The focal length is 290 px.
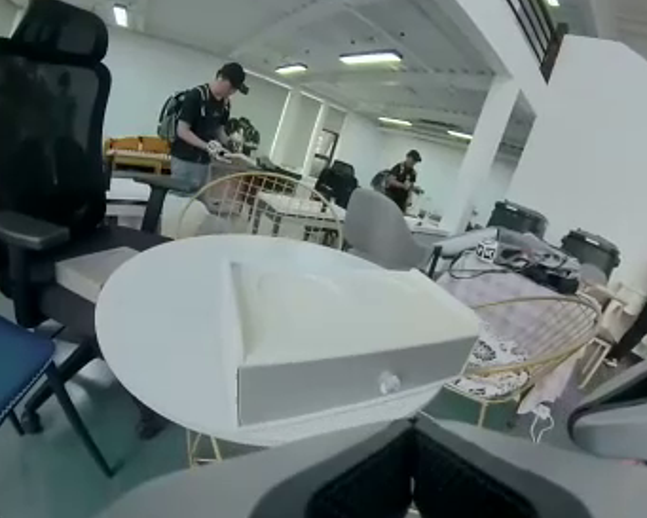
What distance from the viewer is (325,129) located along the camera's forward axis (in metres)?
5.80

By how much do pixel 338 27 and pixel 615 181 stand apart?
3.94 metres

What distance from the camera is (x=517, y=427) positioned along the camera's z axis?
1.02 m

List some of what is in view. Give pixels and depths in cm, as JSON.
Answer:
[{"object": "small knob", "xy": [389, 382], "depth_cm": 23.2}]

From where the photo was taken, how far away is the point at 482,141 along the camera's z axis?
2.63 m

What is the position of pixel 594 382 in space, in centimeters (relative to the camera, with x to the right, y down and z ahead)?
(201.7, 95.3, 142.2)

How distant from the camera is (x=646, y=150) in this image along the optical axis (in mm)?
1794

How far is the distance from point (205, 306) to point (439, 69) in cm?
446.0

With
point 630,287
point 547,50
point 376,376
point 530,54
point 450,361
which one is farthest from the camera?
point 547,50

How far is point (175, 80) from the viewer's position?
5.01m

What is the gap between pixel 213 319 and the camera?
1.098 feet

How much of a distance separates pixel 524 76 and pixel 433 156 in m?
2.65

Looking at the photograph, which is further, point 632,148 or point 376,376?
point 632,148

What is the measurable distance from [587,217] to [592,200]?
8.59 inches

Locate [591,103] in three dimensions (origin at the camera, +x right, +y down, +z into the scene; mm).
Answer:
(3026, -2039, 2274)

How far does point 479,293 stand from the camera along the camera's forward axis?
3.599 feet

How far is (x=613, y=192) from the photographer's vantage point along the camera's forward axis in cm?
211.2

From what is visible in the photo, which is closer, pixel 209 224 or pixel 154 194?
pixel 154 194
